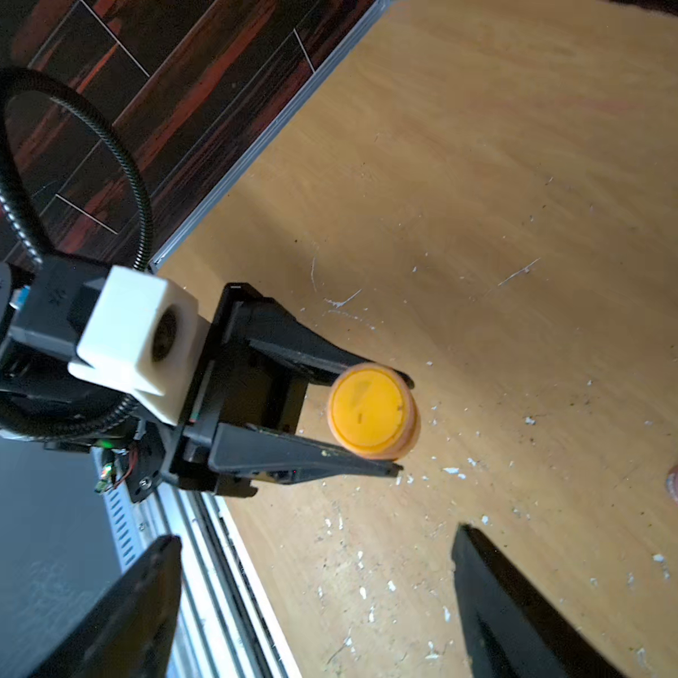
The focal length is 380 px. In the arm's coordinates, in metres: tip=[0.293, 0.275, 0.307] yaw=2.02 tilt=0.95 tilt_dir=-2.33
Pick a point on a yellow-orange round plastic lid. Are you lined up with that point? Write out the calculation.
Yellow-orange round plastic lid: at (367, 405)
Where the gripper would land if it went straight down: (458, 523)
Gap right in the image ≈ 0.003 m
Gap up in the image ≈ 0.044 m
Image right, in the arm's axes = (cos(yaw), sin(yaw)) = (cos(2.02), sin(2.02)) = (-0.434, 0.901)
Image up, in the arm's axes = (-sin(yaw), cos(yaw)) = (-0.901, -0.434)
Move = gap right × image right + gap up × image up = 0.003 × (-0.434, 0.901) + 0.044 × (-0.901, -0.434) = (-0.041, -0.016) m
Goal = tip + move = (0.293, 0.275) + (-0.041, -0.016) = (0.252, 0.259) m
Distance to move = √((-0.041)² + (-0.016)²) = 0.044 m
Lined up (within 0.02 m)? 0.044 ≥ 0.02, so no
